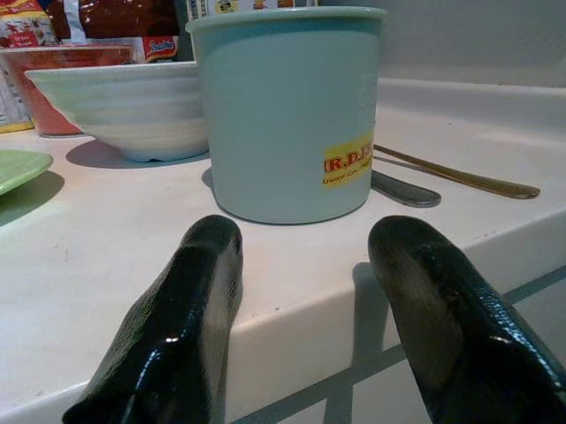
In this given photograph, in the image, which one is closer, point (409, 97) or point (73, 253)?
point (73, 253)

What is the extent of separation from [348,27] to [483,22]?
0.257 m

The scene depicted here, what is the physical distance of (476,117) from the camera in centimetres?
32.0

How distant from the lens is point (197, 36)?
5.63 inches

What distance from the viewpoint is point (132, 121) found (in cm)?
23.0

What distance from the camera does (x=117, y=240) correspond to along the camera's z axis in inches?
6.09

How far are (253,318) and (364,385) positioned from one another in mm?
74

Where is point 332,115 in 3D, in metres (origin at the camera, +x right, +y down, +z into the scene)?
(0.020, -0.037, 0.139)

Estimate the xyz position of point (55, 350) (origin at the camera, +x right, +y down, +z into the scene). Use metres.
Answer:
(-0.061, 0.038, 0.096)

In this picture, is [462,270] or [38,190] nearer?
[462,270]

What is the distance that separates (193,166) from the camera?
25.4 cm

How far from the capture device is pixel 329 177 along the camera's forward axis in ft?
0.494

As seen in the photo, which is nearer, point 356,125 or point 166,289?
point 166,289

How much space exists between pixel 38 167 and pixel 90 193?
3.3 cm

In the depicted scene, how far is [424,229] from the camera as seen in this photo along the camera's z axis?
89 millimetres

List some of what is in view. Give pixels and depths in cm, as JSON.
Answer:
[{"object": "teal cup", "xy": [287, 109], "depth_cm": 13.7}]

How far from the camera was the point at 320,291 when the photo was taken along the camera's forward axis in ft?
0.373

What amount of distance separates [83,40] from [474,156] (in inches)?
18.82
